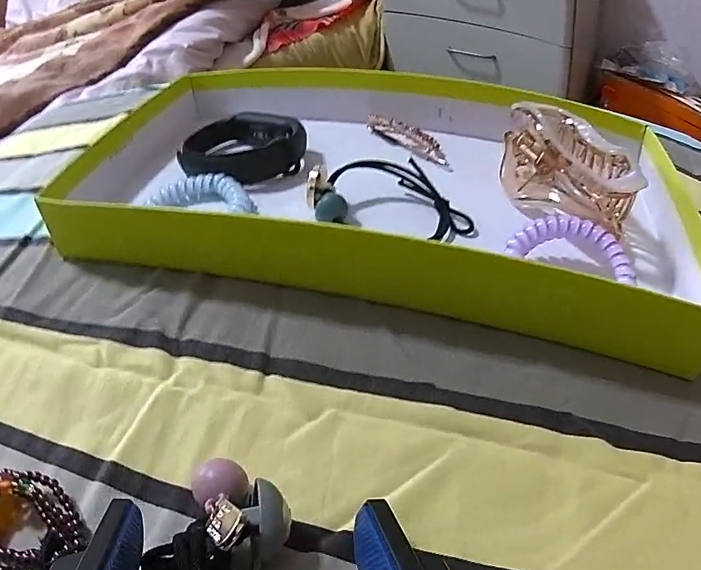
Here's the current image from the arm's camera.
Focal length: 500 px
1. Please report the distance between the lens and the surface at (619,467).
In this image, the depth of the surface at (619,467) is roughly 0.129 m.
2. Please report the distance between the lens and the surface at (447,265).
In this image, the depth of the surface at (447,265) is roughly 0.154 m.
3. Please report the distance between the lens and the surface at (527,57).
In this image, the depth of the surface at (527,57) is roughly 0.841 m.
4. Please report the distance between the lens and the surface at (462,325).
In this image, the depth of the surface at (462,325) is roughly 0.170 m.
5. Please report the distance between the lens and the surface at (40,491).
In this image, the depth of the surface at (40,491) is roughly 0.113 m.
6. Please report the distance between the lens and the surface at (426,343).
In this image, the depth of the surface at (426,343) is roughly 0.164 m.
